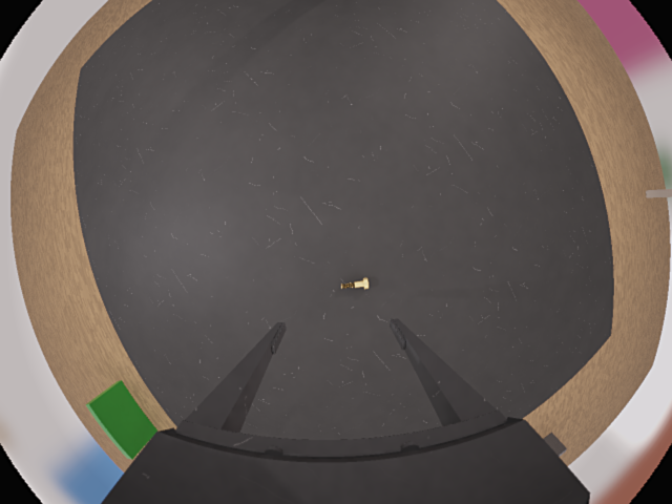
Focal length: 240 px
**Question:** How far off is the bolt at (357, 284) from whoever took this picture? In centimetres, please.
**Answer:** 24.2 cm

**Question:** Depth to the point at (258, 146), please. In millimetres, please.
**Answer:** 239 mm

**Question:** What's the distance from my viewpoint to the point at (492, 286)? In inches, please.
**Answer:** 9.7 in

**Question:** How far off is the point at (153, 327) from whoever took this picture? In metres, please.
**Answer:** 0.266 m

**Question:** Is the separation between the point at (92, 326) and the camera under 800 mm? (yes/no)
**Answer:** No

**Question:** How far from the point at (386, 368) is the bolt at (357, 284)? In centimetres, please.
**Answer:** 11.5 cm

